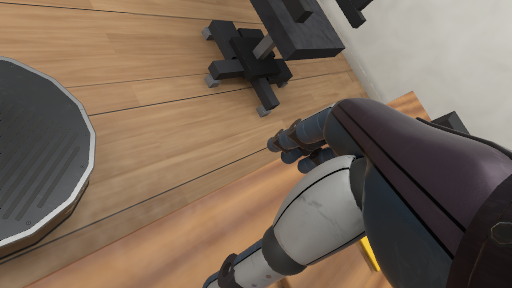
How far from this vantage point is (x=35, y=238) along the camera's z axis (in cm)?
65.1

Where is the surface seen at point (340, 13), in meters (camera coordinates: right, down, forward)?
(0.873, -1.349, 2.661)

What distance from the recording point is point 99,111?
102.1 centimetres

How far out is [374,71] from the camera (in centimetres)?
259.3

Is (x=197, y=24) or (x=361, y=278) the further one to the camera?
(x=197, y=24)

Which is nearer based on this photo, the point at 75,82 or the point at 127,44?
the point at 75,82

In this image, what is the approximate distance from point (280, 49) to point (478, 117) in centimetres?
203.0

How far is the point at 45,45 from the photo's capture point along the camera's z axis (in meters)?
1.003

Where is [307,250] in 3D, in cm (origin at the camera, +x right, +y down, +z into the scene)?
(1.6, 3.3, 8.1)

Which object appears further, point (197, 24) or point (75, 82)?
point (197, 24)

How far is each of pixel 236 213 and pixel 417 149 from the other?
29.9 cm

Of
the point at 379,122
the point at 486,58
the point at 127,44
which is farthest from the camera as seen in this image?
the point at 486,58

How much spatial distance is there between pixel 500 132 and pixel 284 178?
255.3 cm

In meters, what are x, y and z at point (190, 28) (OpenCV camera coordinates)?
(-0.387, -0.682, 1.520)

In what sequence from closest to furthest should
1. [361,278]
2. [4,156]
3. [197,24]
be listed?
1. [361,278]
2. [4,156]
3. [197,24]

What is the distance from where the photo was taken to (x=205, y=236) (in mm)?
302

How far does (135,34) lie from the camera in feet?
4.175

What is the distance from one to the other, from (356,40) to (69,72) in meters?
2.510

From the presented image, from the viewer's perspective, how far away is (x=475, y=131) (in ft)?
7.171

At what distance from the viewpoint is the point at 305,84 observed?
2.024m

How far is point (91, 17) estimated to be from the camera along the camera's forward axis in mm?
1169

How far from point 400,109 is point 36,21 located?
1.415 meters

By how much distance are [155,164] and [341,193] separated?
1.088 metres
